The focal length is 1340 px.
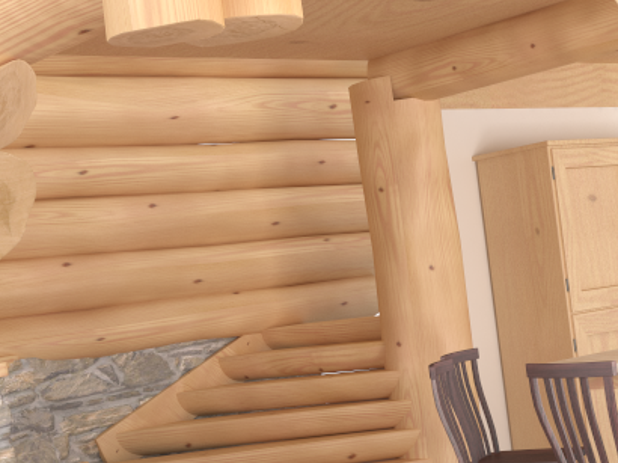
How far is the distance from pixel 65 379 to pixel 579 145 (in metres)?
3.57

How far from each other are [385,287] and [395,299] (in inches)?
4.4

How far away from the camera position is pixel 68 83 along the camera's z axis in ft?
27.2

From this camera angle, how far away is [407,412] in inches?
325

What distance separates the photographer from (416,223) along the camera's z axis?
826 centimetres

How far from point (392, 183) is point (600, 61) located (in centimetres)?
240

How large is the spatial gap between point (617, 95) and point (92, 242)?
4151mm

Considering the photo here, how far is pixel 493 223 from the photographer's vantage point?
29.0ft

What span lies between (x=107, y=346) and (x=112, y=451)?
66cm

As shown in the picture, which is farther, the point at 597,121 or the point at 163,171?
the point at 597,121

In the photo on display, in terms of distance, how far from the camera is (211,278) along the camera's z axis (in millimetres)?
8815

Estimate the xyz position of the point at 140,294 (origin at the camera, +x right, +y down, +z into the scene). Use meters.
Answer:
(-1.07, 0.40, 8.48)

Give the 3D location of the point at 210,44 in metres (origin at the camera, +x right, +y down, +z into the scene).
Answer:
(-0.38, -0.71, 5.09)

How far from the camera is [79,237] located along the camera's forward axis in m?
8.17

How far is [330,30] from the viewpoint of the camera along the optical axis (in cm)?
729

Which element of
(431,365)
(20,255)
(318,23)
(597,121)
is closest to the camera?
(431,365)

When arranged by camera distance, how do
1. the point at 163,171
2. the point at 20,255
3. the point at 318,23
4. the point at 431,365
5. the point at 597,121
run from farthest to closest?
1. the point at 597,121
2. the point at 163,171
3. the point at 20,255
4. the point at 318,23
5. the point at 431,365

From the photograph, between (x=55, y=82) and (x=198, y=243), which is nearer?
(x=55, y=82)

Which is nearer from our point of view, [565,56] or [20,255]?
[565,56]

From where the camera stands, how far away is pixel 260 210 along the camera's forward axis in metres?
9.19

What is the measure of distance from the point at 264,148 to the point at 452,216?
1583 millimetres

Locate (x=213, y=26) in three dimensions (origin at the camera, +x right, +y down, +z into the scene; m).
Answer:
(-0.33, -0.69, 4.57)

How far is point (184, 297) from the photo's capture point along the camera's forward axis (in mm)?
8756
